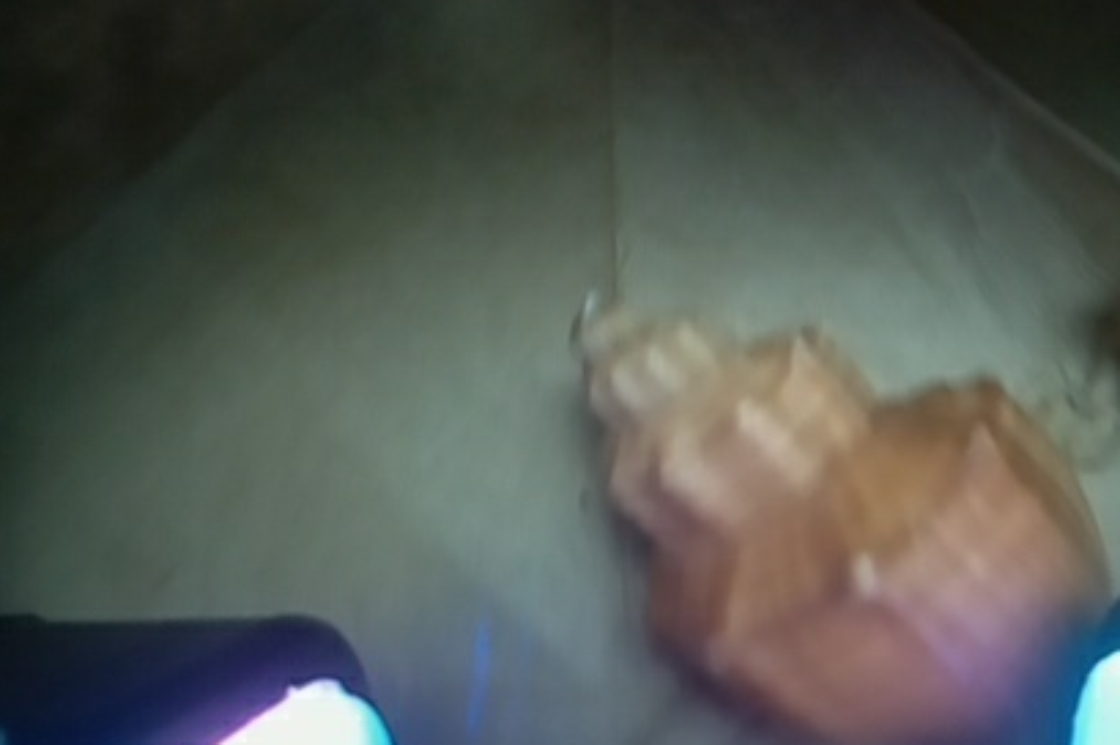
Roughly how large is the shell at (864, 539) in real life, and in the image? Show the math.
Physical size ≈ 3.7 cm
Endpoints: (635, 524), (1102, 556)
Apparent size = √((1102 − 635)² + (556 − 524)²) = 468 px
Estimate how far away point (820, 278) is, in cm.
9.5
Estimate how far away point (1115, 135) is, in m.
0.096
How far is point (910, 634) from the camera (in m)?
0.062
